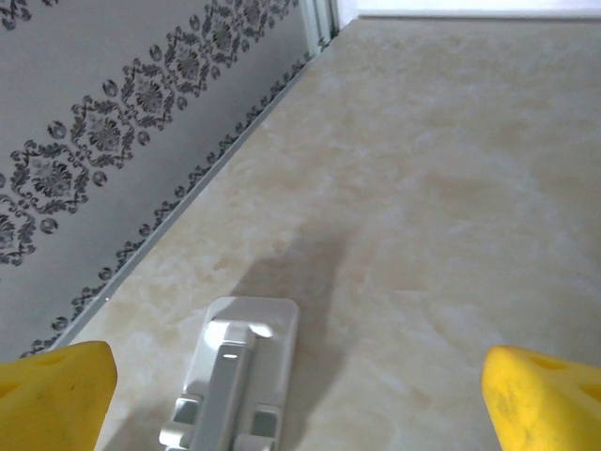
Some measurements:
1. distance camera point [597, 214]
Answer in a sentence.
From the lens, point [597, 214] is about 24.7 cm away.
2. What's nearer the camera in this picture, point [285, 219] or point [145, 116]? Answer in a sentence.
Measured from the camera, the closer of point [285, 219] and point [145, 116] is point [285, 219].
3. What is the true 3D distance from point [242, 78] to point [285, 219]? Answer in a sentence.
Taking depth into account, point [242, 78] and point [285, 219] are 23.6 cm apart.
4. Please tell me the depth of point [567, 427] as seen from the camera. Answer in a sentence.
The z-distance from the camera to point [567, 427] is 6.7 cm.
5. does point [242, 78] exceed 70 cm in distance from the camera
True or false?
False
